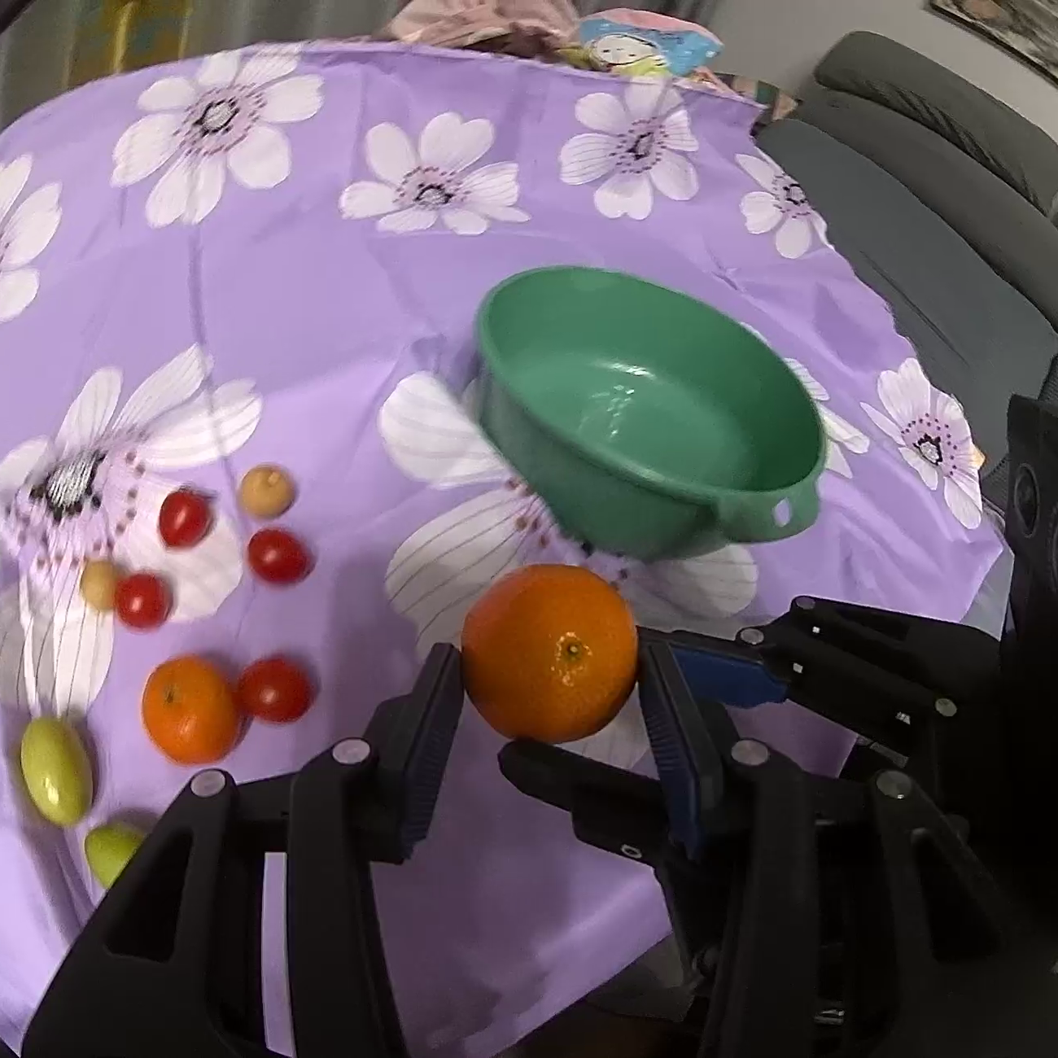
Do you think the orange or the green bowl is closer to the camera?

the orange

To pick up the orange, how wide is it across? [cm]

4.1 centimeters

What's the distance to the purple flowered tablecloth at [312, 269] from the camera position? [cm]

34.8 centimeters

